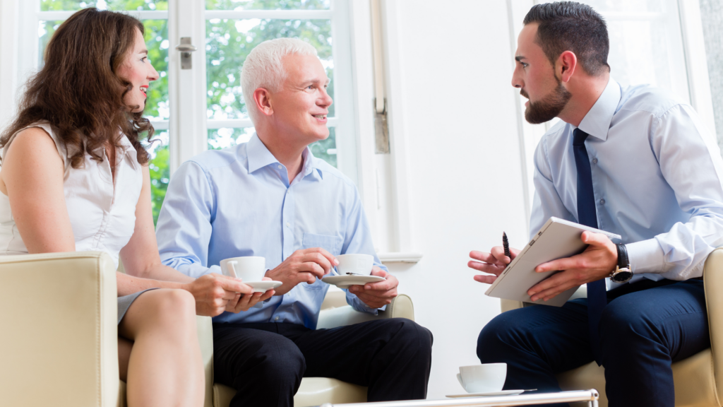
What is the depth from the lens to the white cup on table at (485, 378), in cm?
110.6
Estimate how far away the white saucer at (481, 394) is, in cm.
105.7
